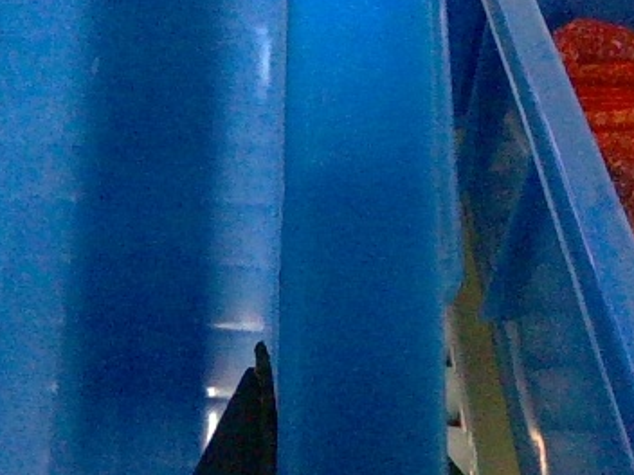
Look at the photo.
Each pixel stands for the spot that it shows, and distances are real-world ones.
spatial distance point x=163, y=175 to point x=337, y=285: 18.3 cm.
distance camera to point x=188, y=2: 25.2 cm.
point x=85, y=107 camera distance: 24.1 cm.
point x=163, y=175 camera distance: 24.1 cm.
